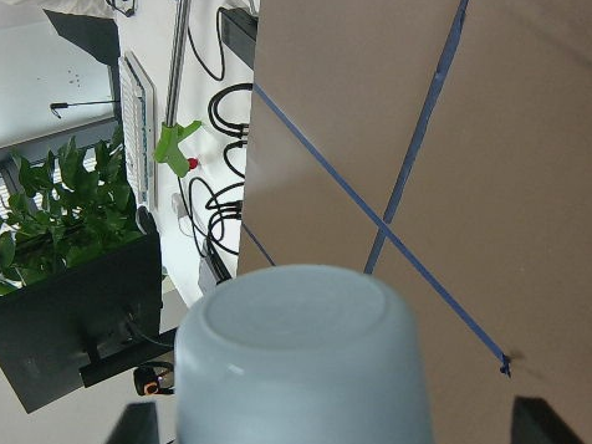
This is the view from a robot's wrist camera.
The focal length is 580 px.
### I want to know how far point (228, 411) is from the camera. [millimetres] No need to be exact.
126 mm from the camera.

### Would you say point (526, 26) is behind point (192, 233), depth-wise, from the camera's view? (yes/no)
no

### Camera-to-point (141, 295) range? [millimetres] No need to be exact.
About 1108 mm.

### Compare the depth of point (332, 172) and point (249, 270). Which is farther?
I'd go with point (249, 270).

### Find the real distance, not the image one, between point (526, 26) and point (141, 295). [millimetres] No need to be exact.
Roughly 919 mm.

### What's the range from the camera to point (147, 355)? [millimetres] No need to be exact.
About 1144 mm.

